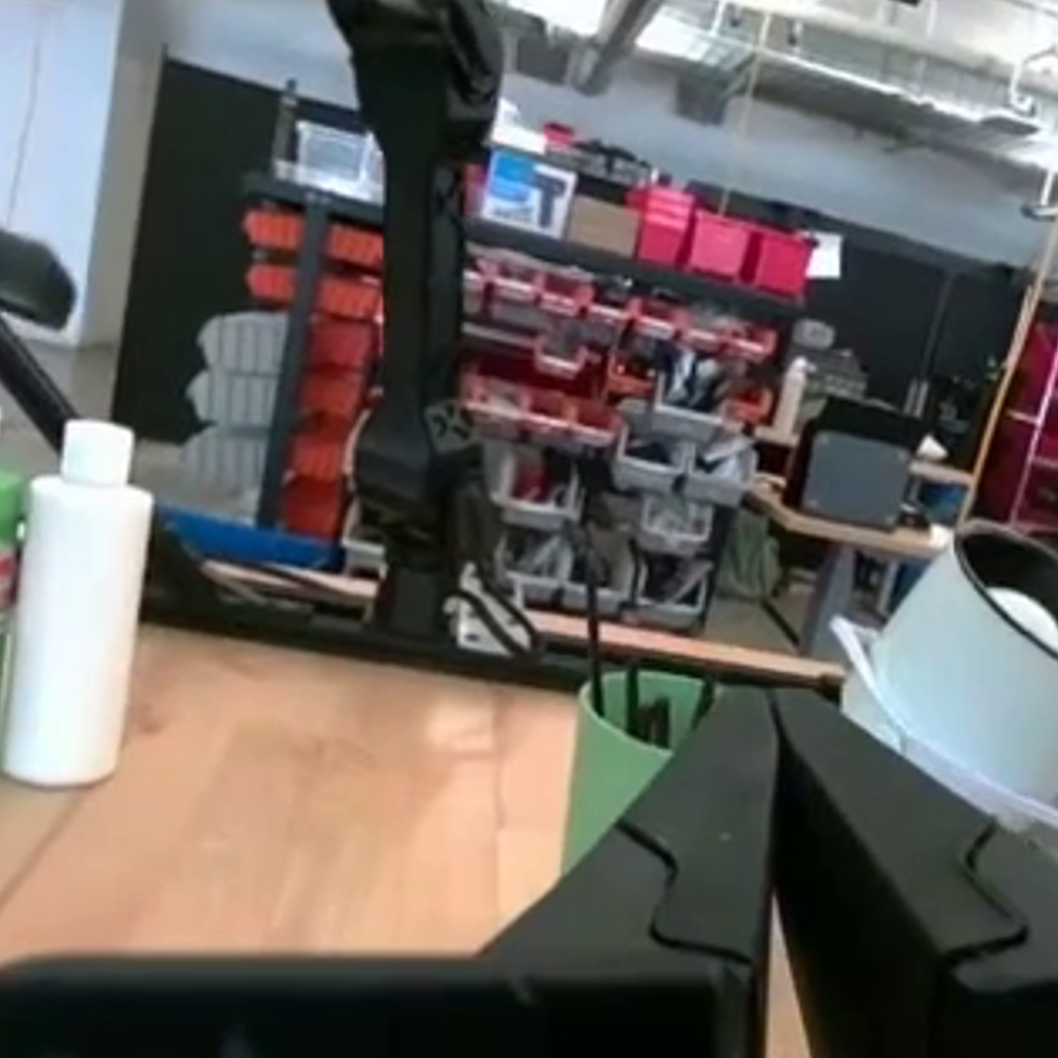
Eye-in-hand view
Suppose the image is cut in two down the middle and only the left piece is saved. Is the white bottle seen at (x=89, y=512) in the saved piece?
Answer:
yes
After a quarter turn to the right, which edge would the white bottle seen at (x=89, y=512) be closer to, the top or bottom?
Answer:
top
